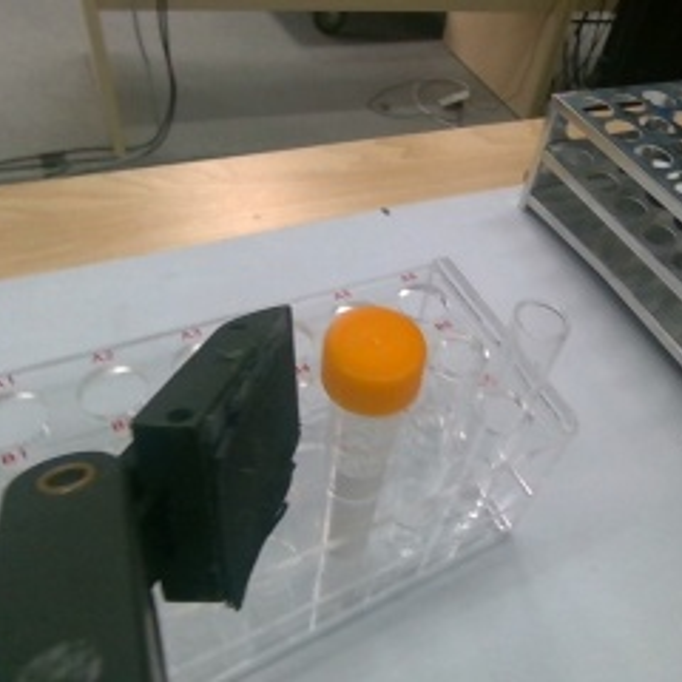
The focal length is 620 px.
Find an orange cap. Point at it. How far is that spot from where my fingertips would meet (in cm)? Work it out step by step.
Where the fingertips would meet: at (486, 352), depth ~ 11.2 cm
Orange cap: at (376, 348), depth ~ 12.1 cm
Forward = object depth - fingertip depth = 12.1 - 11.2 = 0.9 cm
Right of the fingertips ~ -2.1 cm
Down from the fingertips ~ -0.1 cm
Distance = sqrt(forward**2 + right**2 + down**2) = sqrt(0.9**2 + (-2.1)**2 + (-0.1)**2) = 2.3 cm
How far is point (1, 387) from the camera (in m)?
0.158
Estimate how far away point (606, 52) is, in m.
1.405
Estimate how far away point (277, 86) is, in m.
1.840
